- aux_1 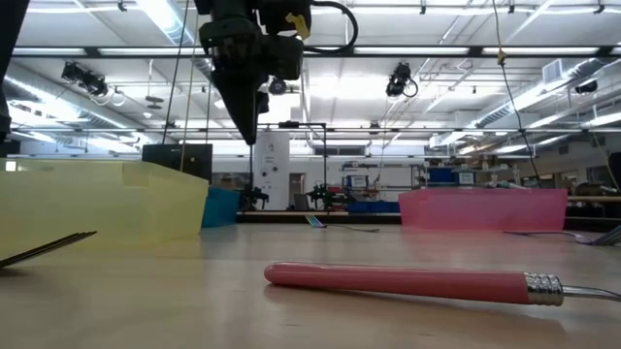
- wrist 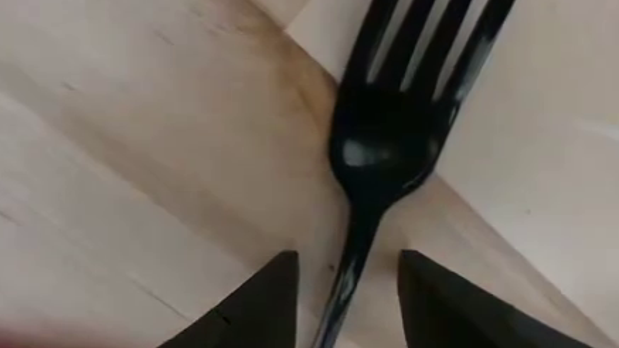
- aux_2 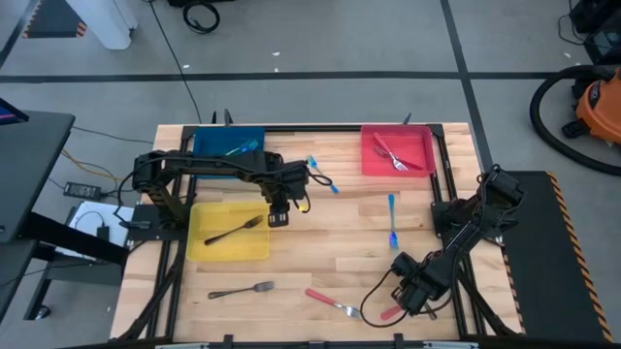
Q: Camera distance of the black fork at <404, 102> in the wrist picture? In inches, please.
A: 3.5
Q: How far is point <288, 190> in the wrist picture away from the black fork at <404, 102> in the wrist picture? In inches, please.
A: 1.1
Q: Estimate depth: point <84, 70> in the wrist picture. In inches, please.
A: 3.3
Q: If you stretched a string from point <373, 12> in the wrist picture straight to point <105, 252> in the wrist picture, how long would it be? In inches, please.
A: 2.9
